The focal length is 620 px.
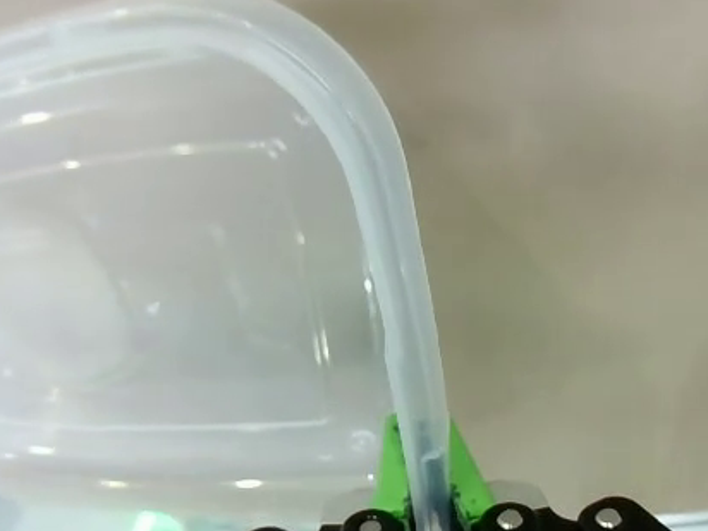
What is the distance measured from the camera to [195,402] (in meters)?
0.231

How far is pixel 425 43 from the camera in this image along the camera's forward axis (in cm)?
17.2

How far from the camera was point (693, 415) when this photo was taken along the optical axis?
0.685 ft

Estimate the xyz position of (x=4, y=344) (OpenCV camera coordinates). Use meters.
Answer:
(-0.152, 0.031, 0.239)

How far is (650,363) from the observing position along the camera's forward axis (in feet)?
0.666

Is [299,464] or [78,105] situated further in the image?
[299,464]

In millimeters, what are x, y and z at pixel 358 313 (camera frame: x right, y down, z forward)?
(1, 16, 205)

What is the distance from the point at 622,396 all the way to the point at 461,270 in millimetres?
79

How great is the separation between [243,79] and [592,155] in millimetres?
106

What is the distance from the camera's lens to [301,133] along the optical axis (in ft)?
0.597

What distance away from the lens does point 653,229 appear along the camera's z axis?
18.2 centimetres

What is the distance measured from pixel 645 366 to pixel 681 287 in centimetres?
3.3

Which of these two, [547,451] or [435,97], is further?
[547,451]

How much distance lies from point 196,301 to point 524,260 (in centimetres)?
11.2

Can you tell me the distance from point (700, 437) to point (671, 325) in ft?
0.187

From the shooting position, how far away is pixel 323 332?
0.209 m

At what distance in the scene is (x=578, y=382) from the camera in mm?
212

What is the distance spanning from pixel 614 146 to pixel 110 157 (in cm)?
15.9

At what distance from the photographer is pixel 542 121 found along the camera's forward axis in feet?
0.574

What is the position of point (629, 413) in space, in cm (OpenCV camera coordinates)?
(10.3, 5.5, 21.4)

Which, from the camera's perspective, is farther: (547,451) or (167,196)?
(547,451)
